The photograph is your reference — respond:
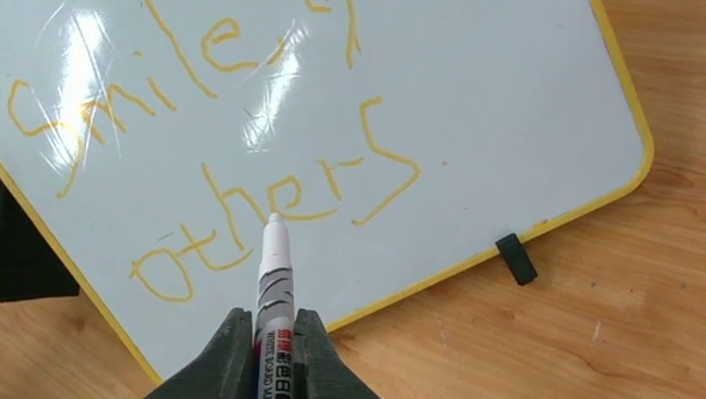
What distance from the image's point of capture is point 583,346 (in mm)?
342

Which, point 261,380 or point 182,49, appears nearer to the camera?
point 261,380

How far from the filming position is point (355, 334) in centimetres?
39.8

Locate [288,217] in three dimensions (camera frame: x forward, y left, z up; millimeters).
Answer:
(353, 39, -11)

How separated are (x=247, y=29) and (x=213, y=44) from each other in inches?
0.81

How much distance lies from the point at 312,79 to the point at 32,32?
16.0 cm

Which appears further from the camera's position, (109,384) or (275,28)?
(109,384)

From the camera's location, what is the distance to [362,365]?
38.5cm

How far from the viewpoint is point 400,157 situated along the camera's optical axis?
1.124ft

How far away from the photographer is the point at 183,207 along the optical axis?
34.9cm

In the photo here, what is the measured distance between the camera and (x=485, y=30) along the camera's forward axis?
0.323 metres

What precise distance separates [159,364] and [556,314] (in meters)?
0.258

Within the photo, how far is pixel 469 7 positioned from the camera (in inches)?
12.60

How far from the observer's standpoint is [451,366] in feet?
1.192

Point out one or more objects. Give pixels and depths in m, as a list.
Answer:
- white marker (272,332): 0.120 m

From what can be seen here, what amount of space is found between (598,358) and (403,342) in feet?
0.377

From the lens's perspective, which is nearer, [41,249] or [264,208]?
[264,208]

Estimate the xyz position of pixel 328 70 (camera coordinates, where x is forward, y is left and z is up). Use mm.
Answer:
(328, 14, 70)
